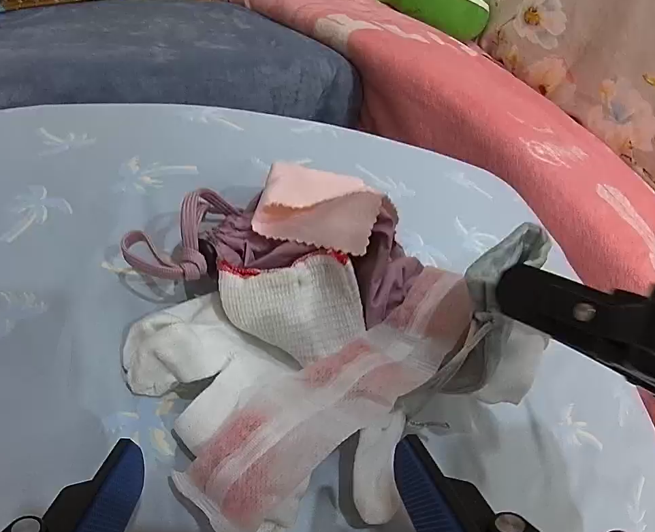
In this picture, how far from the camera is pixel (x=306, y=239)? Roughly is fine. Use a full sentence.
=> The picture puts pixel (x=306, y=239) at a depth of 0.18 metres.
Camera-wise, pixel (x=34, y=67) or pixel (x=536, y=309), which is closer? Use a full sentence.
=> Of pixel (x=34, y=67) and pixel (x=536, y=309), the camera is closer to pixel (x=536, y=309).
depth of pixel (x=540, y=468)
Roughly is fine. Use a full sentence.
=> The distance between the camera and pixel (x=540, y=468) comes out to 0.20 metres.
What distance separates pixel (x=281, y=462) from the camera? Roughly is fine. Use a full sentence.
=> The camera is separated from pixel (x=281, y=462) by 0.12 metres.
From pixel (x=306, y=239), how far is pixel (x=560, y=505)? Roughly is fine. Use a full sentence.
=> The real-world distance between pixel (x=306, y=239) and pixel (x=560, y=505) is approximately 0.20 metres.
How far away from the viewer does pixel (x=445, y=139) sit? Roughly is fine. Use a full sentence.
=> The z-distance from the camera to pixel (x=445, y=139) is 0.55 metres.
Estimate how far from the lens pixel (x=560, y=505) is. Roughly is fine. Use a full sentence.
=> Looking through the camera, pixel (x=560, y=505) is about 0.19 metres away.
